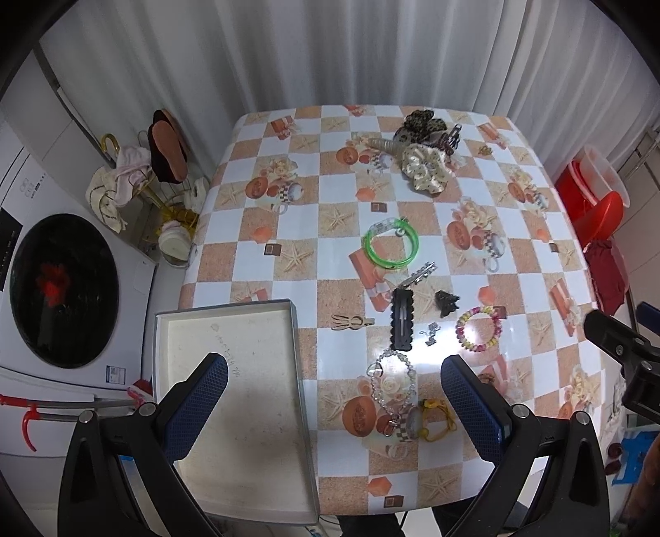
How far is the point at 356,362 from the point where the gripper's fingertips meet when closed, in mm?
190

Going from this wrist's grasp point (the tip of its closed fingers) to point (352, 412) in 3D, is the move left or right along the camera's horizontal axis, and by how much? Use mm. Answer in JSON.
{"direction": "right", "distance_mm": 25}

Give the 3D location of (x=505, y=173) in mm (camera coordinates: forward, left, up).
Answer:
(411, -366, 230)

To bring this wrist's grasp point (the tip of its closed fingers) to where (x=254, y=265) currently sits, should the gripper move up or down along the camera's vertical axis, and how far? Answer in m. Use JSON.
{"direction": "up", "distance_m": 0.060}

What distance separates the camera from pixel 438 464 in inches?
9.70

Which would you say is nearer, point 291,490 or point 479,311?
point 291,490

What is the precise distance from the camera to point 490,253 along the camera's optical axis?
0.348 meters

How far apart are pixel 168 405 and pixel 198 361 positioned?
28.1 centimetres

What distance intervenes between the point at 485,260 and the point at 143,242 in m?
1.451

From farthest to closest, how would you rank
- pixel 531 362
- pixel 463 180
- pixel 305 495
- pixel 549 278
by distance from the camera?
pixel 463 180 > pixel 549 278 > pixel 531 362 > pixel 305 495

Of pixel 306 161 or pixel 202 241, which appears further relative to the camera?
pixel 306 161

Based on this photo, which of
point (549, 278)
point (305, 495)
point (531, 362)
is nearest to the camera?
point (305, 495)

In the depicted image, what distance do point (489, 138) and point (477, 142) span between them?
5.5cm

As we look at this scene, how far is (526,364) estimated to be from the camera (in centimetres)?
28.1

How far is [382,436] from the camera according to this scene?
269mm

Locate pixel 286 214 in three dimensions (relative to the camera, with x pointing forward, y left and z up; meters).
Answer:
(0.391, 0.073, 0.108)

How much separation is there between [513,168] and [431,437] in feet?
1.789

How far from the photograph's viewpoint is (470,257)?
34.8 cm

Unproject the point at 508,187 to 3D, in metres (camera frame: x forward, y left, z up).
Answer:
(0.396, -0.353, 0.190)

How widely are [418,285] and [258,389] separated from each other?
0.254m

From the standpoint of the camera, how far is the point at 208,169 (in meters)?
0.867

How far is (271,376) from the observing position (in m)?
0.298

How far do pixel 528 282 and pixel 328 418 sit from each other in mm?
368

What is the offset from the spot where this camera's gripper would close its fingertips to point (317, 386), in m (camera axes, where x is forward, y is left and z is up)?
(0.168, 0.020, -0.094)

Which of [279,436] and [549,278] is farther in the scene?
[549,278]

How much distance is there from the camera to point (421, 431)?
0.877ft

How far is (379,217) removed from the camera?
15.00 inches
